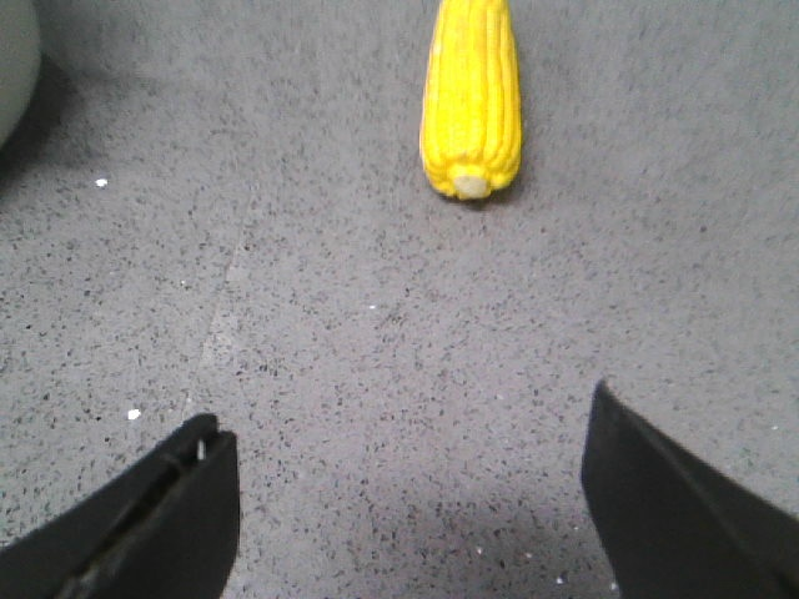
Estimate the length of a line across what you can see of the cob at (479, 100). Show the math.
Actual size: about 5.1 cm
Edges: (422, 100), (521, 100)
Size in pixels = 521 - 422 = 99 px
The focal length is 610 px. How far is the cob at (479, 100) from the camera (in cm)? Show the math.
Distance from the camera = focal length * actual size / size in pixels = 610 * 5.1 / 99 = 31.4 cm
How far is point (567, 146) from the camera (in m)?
0.35
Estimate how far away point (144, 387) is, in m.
0.27
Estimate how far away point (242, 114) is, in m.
0.36
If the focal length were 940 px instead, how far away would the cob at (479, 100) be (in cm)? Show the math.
Distance from the camera = focal length * actual size / size in pixels = 940 * 5.1 / 99 = 48.4 cm
